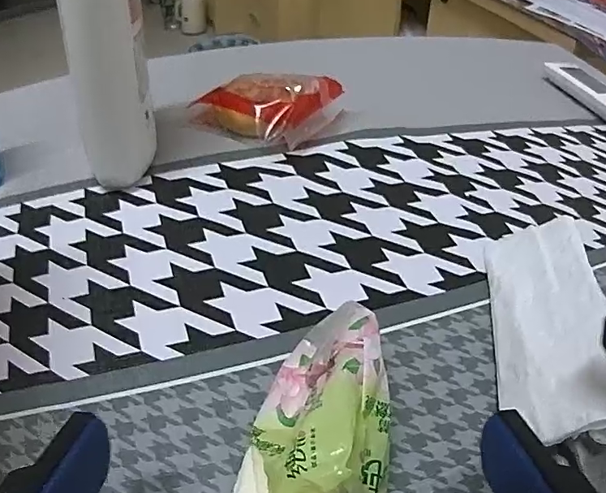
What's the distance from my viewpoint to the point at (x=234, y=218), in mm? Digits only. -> 230
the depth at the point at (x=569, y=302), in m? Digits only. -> 0.162
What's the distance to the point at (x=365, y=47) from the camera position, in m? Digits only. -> 0.404
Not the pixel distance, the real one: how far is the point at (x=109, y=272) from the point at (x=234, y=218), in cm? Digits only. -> 6.3
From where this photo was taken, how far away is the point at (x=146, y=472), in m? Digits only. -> 0.139
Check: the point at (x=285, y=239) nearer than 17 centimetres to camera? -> nope
